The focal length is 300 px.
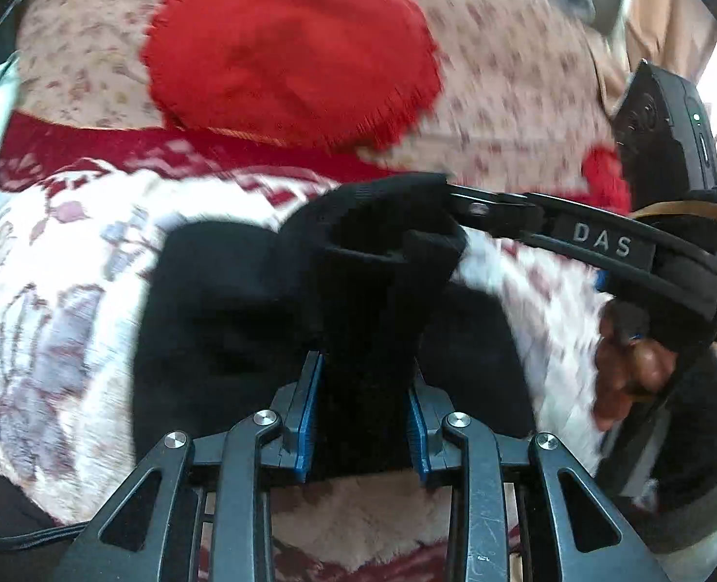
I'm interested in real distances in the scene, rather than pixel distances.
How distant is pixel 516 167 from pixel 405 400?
1.989ft

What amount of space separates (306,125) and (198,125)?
0.492 ft

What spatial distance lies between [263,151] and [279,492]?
0.330 metres

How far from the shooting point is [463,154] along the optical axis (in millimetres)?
489

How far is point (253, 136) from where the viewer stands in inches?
13.11

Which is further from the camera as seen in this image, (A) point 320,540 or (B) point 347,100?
(B) point 347,100

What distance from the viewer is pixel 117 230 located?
6.75 inches

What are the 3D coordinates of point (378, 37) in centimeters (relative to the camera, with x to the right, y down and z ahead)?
(2.4, -31.6, 27.3)

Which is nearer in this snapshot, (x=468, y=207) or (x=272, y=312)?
(x=468, y=207)

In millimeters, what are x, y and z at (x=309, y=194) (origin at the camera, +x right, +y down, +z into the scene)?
(-47, -91, 270)

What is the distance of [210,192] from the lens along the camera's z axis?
23.0 centimetres

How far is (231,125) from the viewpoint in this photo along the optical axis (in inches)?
12.59

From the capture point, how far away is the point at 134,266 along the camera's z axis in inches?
6.48

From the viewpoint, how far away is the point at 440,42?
40.2 centimetres

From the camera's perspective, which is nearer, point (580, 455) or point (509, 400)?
point (509, 400)

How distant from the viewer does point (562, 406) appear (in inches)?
8.68

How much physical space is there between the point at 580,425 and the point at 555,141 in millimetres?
609

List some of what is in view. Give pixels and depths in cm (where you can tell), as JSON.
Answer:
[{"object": "red cushion", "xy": [291, 68], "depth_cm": 28.1}, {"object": "black pants", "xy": [228, 316], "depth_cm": 14.1}, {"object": "floral bedspread", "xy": [48, 287]}]
